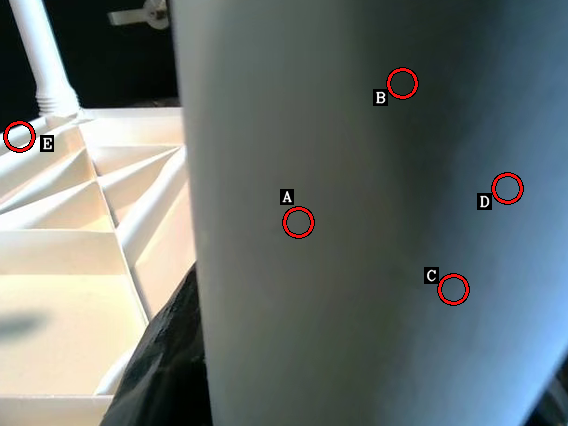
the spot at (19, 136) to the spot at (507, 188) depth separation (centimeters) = 39.6
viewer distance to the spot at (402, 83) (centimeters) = 3.9
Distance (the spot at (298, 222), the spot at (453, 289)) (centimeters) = 2.3
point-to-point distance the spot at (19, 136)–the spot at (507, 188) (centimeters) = 52.8
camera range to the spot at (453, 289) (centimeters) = 5.0
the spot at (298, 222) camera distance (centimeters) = 4.6
